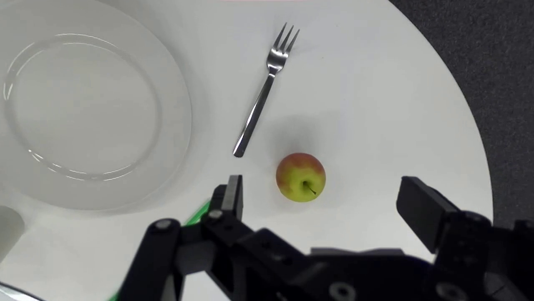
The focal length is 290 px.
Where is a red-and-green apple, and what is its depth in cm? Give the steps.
Location: (301, 177)
Opposite edges: (275, 177), (326, 177)
Apparent size = 326 − 275 = 51 px
Physical size ≈ 6.6 cm
Depth = focal length × physical size / apparent size = 290 × 6.6 / 51 = 37.5 cm
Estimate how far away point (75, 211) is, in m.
0.398
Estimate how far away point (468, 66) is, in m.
1.245
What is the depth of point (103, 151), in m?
0.371
